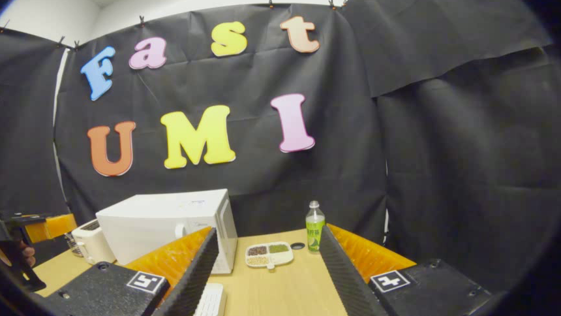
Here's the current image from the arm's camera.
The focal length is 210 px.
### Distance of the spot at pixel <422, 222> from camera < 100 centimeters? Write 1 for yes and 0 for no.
1

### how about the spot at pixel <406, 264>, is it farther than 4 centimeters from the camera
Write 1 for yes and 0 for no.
1

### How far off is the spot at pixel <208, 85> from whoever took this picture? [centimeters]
Maybe 93.1 centimeters.

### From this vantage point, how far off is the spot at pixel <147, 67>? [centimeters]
It's roughly 84.3 centimeters from the lens.

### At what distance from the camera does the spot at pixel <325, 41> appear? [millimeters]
Maybe 930 millimeters.

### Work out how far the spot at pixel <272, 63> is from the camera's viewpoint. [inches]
About 36.9 inches.

